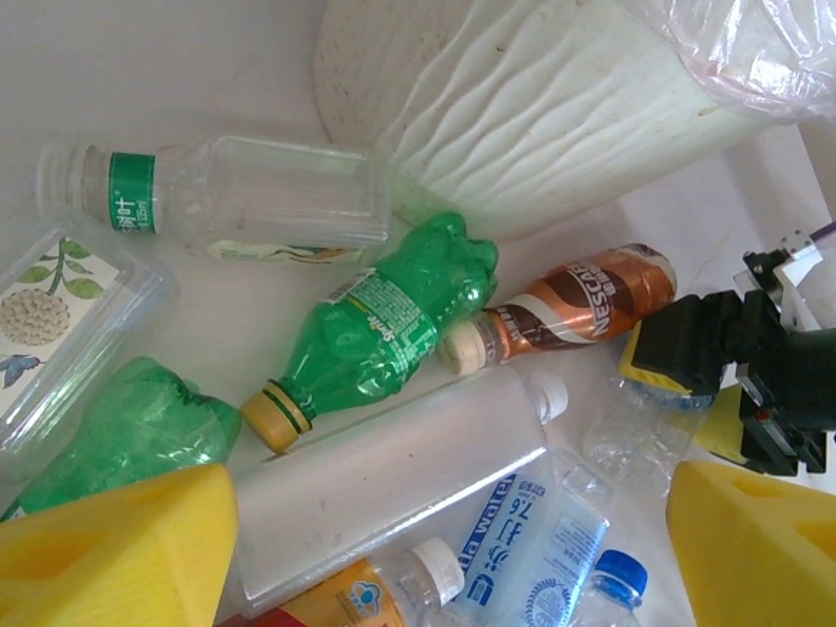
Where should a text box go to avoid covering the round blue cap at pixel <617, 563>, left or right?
left
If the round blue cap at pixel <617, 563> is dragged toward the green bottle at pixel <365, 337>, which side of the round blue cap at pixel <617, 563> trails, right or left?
right
